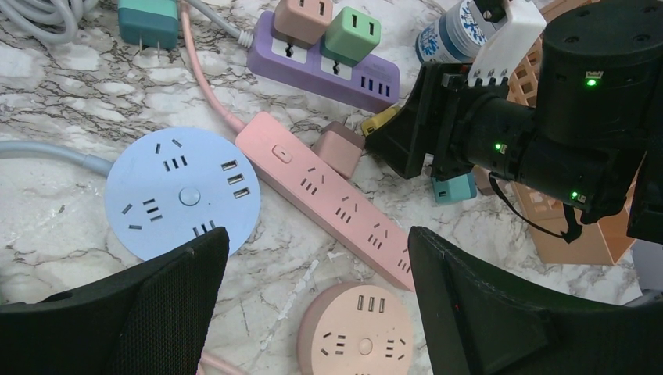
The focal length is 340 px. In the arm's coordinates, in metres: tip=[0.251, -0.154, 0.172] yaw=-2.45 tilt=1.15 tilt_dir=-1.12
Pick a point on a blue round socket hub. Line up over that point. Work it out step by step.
Blue round socket hub: at (183, 187)
Going straight down, the gripper lands at: (243, 247)
Offset right in the picture ~ -0.047 m
Offset up in the picture ~ 0.042 m
Picture right, in the arm's axes = (cos(yaw), sin(yaw)) = (cos(-2.45), sin(-2.45)) = (-0.770, -0.638)
Picture up, in the arm's axes = (-sin(yaw), cos(yaw)) = (0.638, -0.770)
Move = offset right * picture right + offset up * picture up = -0.047 * (-0.770, -0.638) + 0.042 * (0.638, -0.770) = (0.063, -0.002) m
Target = tip + move = (0.251, -0.154) + (0.063, -0.002) = (0.314, -0.156) m
Length of the move = sqrt(0.063**2 + (-0.002)**2) = 0.063 m
Lined up to begin with (within 0.02 m)? 0.063 >= 0.02, so no
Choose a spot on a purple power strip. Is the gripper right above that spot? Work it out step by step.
Purple power strip: at (364, 85)
Going straight down, the gripper lands at: (243, 247)
Offset right in the picture ~ 0.114 m
Offset up in the picture ~ 0.166 m
Picture right, in the arm's axes = (cos(yaw), sin(yaw)) = (cos(-2.45), sin(-2.45)) = (-0.770, -0.638)
Picture up, in the arm's axes = (-sin(yaw), cos(yaw)) = (0.638, -0.770)
Move = offset right * picture right + offset up * picture up = 0.114 * (-0.770, -0.638) + 0.166 * (0.638, -0.770) = (0.018, -0.201) m
Target = tip + move = (0.251, -0.154) + (0.018, -0.201) = (0.269, -0.355) m
Length of the move = sqrt(0.018**2 + (-0.201)**2) = 0.202 m
Lined up (within 0.02 m)? 0.202 >= 0.02, so no
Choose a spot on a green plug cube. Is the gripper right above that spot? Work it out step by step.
Green plug cube: at (148, 17)
Going straight down, the gripper lands at: (243, 247)
Offset right in the picture ~ -0.083 m
Offset up in the picture ~ 0.173 m
Picture right, in the arm's axes = (cos(yaw), sin(yaw)) = (cos(-2.45), sin(-2.45)) = (-0.770, -0.638)
Picture up, in the arm's axes = (-sin(yaw), cos(yaw)) = (0.638, -0.770)
Move = offset right * picture right + offset up * picture up = -0.083 * (-0.770, -0.638) + 0.173 * (0.638, -0.770) = (0.174, -0.080) m
Target = tip + move = (0.251, -0.154) + (0.174, -0.080) = (0.425, -0.234) m
Length of the move = sqrt(0.174**2 + (-0.080)**2) = 0.192 m
Lined up (within 0.02 m)? 0.192 >= 0.02, so no
